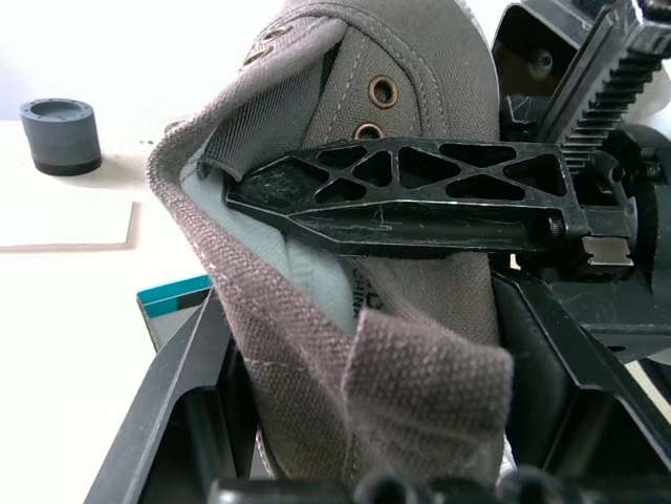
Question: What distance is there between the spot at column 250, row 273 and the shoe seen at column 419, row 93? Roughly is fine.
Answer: Roughly 0.06 meters.

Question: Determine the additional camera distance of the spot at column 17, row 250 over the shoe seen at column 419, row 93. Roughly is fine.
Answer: Roughly 0.22 meters.

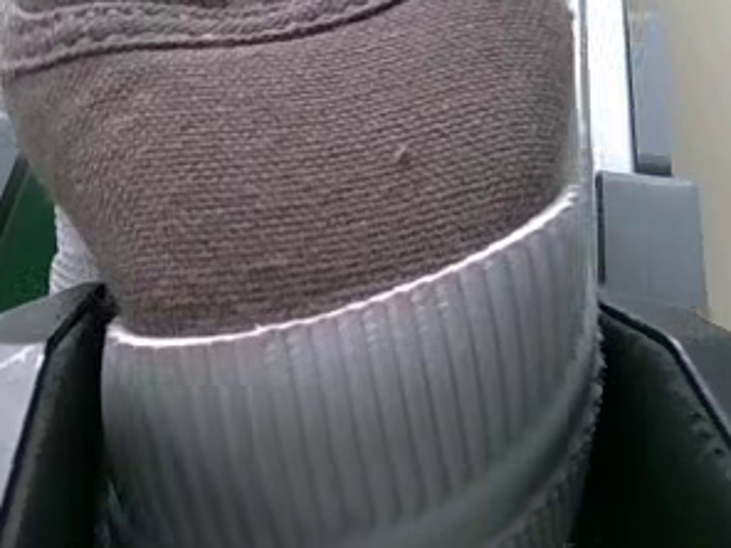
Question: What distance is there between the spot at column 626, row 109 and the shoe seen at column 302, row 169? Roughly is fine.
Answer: Roughly 0.08 meters.

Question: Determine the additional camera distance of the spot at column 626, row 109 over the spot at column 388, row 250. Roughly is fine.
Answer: Roughly 0.06 meters.

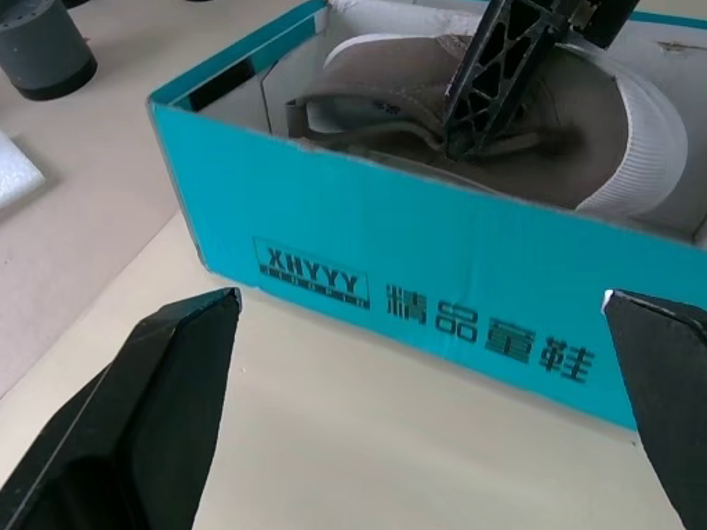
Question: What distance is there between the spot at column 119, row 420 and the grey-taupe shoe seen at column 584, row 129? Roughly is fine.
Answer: Roughly 0.22 meters.

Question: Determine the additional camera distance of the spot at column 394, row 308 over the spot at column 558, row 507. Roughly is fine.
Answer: Roughly 0.03 meters.

